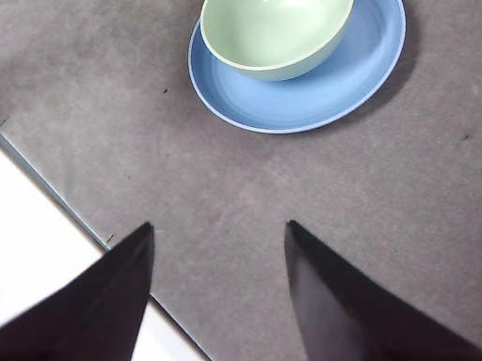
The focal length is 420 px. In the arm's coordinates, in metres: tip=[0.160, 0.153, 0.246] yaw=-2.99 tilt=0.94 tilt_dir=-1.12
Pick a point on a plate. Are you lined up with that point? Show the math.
Plate: pixel (361, 61)
Spot straight below the gripper: (333, 319)
Offset right in the picture: about 0.052 m
Offset up in the picture: about 0.209 m
Picture right, in the arm's axes = (cos(yaw), sin(yaw)) = (cos(-2.99), sin(-2.99)) = (-0.989, -0.151)
Picture up, in the arm's axes = (-sin(yaw), cos(yaw)) = (0.151, -0.989)
Move = offset right * picture right + offset up * picture up = 0.052 * (-0.989, -0.151) + 0.209 * (0.151, -0.989) = (-0.020, -0.215) m
Target = tip + move = (0.160, 0.153) + (-0.020, -0.215) = (0.140, -0.062) m
Length of the move = sqrt((-0.020)^2 + (-0.215)^2) = 0.216 m
Lined up (within 0.02 m)? 0.216 >= 0.02, so no
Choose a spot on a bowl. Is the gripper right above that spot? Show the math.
Bowl: pixel (278, 8)
Spot straight below the gripper: (333, 319)
Offset right in the picture: about -0.015 m
Offset up in the picture: about 0.279 m
Picture right, in the arm's axes = (cos(yaw), sin(yaw)) = (cos(-2.99), sin(-2.99)) = (-0.989, -0.151)
Picture up, in the arm's axes = (-sin(yaw), cos(yaw)) = (0.151, -0.989)
Move = offset right * picture right + offset up * picture up = -0.015 * (-0.989, -0.151) + 0.279 * (0.151, -0.989) = (0.057, -0.274) m
Target = tip + move = (0.160, 0.153) + (0.057, -0.274) = (0.217, -0.121) m
Length of the move = sqrt(0.057^2 + (-0.274)^2) = 0.280 m
Lined up (within 0.02 m)? 0.280 >= 0.02, so no
